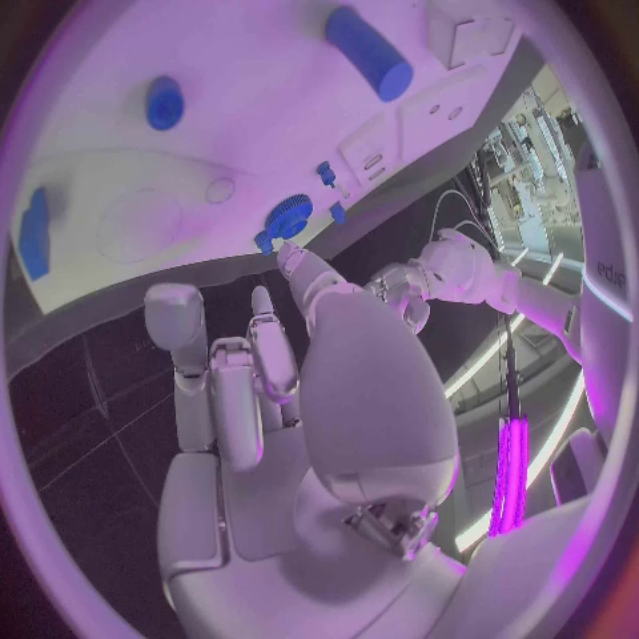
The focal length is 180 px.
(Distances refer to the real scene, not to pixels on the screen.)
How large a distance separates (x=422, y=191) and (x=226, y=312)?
0.83m

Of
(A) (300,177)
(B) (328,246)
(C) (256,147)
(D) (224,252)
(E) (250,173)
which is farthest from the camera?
(B) (328,246)

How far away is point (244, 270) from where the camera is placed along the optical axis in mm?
297

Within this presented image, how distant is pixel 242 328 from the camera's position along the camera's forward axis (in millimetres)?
781

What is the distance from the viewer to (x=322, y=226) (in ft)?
1.06

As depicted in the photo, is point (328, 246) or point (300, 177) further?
point (328, 246)

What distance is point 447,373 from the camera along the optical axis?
1.11 metres

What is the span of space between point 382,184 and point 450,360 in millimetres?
1294

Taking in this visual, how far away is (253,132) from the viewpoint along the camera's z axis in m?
0.07

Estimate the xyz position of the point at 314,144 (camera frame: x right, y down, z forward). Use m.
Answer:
(0.002, -0.113, 0.120)

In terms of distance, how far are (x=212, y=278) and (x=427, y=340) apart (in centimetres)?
123.1

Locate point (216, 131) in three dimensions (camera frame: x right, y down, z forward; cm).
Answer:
(-4.5, -7.0, 5.9)

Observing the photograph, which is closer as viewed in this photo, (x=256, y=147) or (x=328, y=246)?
(x=256, y=147)

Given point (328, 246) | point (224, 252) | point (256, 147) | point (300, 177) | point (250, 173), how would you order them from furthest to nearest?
1. point (328, 246)
2. point (224, 252)
3. point (300, 177)
4. point (250, 173)
5. point (256, 147)

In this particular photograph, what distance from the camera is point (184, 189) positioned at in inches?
3.43

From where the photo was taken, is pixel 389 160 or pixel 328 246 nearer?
pixel 389 160

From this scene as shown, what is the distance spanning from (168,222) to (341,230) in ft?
1.31

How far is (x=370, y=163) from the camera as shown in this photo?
6.79 inches

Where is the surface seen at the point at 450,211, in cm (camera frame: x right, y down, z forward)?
(56.7, -35.5, 56.0)

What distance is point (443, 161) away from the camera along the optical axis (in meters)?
0.27

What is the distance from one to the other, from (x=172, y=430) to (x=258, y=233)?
65.7 centimetres

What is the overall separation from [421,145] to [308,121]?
19.1 cm

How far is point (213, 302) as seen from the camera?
2.287 feet
